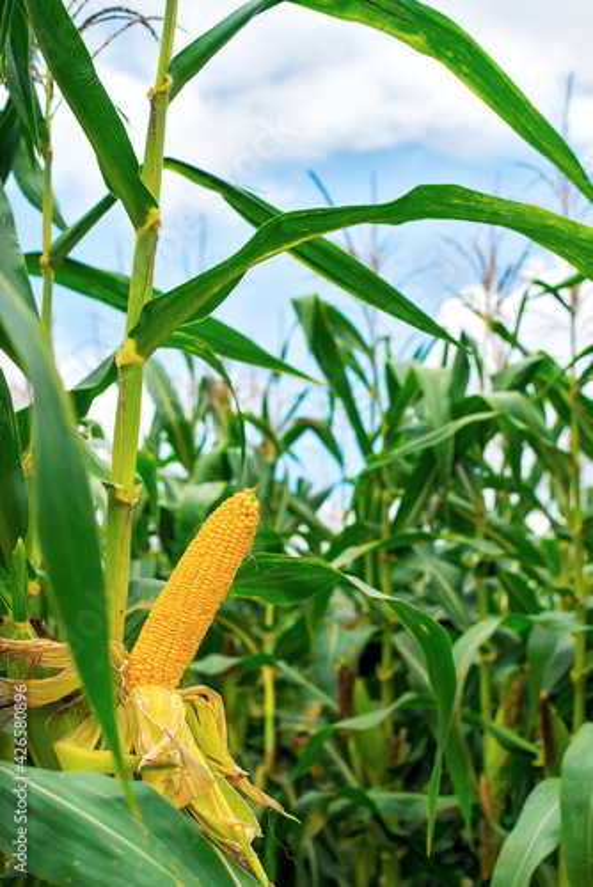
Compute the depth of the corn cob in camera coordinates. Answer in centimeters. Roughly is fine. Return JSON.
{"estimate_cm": 95}
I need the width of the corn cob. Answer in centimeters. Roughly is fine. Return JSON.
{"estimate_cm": 4}
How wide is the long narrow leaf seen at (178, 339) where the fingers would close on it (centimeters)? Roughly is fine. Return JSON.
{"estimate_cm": 6}
